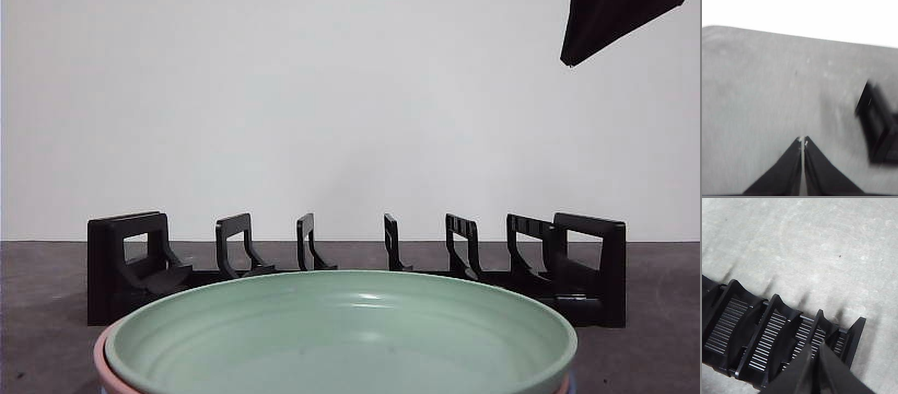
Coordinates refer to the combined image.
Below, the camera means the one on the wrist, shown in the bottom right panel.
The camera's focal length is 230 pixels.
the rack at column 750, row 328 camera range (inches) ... 13.3
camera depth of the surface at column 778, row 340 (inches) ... 12.1
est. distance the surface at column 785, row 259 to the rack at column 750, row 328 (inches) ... 5.2
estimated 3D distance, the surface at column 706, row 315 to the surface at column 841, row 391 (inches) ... 11.4
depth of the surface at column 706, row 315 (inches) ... 12.8
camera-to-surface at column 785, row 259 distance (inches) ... 15.4
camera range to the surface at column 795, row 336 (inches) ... 12.9
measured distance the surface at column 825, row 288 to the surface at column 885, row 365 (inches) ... 5.7
